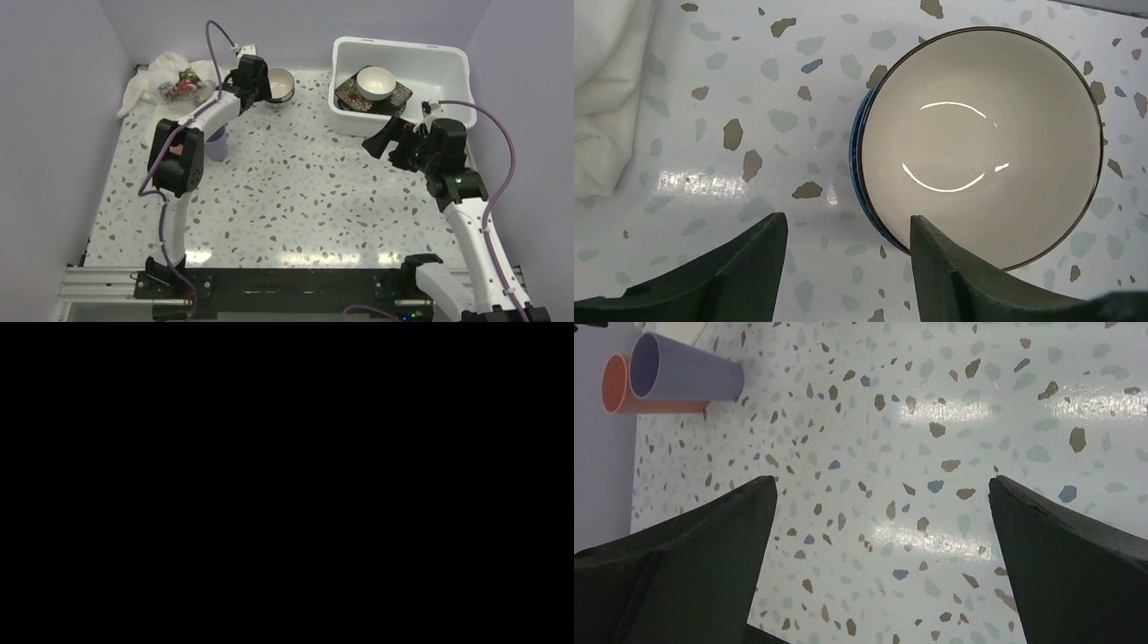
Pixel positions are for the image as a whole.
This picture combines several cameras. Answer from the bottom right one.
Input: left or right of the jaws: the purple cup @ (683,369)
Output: Left
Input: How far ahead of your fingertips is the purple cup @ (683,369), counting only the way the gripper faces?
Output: About 11.2 inches
